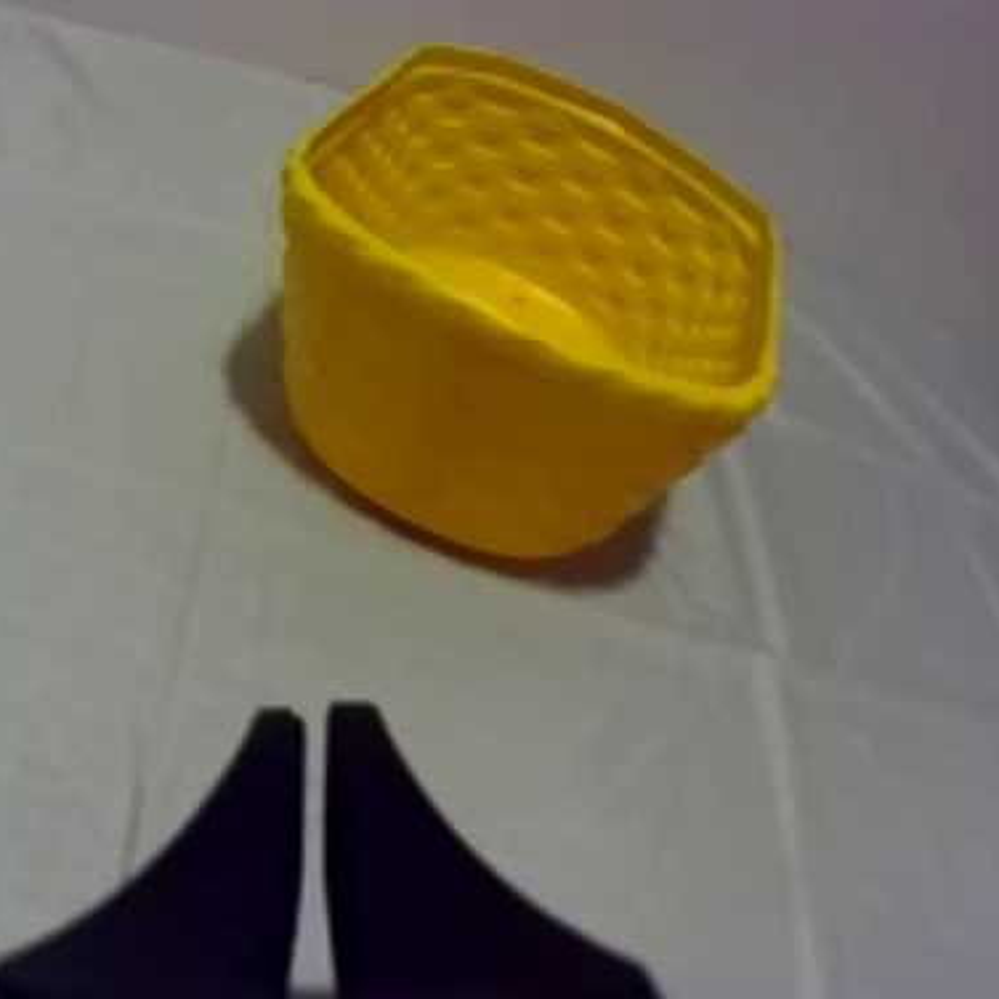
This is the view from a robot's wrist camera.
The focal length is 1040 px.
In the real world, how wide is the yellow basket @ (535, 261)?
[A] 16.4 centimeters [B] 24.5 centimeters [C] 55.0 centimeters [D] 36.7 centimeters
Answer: A
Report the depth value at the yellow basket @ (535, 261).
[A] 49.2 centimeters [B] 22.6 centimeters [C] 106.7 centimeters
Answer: A
